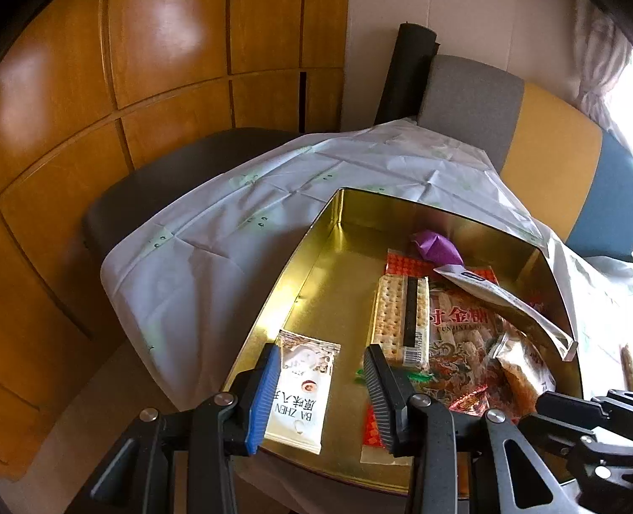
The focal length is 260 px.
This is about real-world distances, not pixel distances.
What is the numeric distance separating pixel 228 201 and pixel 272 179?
3.41 inches

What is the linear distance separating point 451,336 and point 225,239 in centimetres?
25.8

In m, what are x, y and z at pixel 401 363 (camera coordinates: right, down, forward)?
(0.063, 0.077, 0.170)

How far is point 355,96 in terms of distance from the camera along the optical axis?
119.6 centimetres

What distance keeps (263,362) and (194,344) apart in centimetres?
13.2

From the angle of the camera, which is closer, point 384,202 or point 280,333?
point 280,333

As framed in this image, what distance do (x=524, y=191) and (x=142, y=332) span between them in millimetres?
1107

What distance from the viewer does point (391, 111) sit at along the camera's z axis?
95.2cm

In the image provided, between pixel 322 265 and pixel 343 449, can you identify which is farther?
pixel 322 265

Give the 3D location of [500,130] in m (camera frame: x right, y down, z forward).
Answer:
(0.657, -0.481, 0.679)

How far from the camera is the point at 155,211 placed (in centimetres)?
36.1

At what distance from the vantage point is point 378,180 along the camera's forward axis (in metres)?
0.412

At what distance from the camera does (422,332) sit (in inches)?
7.27

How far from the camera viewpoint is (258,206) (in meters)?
0.345

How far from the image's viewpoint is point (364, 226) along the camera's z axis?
31.3 cm

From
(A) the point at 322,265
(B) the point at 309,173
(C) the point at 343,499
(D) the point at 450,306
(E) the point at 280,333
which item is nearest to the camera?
(C) the point at 343,499

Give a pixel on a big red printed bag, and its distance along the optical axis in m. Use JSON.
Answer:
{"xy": [461, 337], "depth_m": 0.185}

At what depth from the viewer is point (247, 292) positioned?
0.235 metres
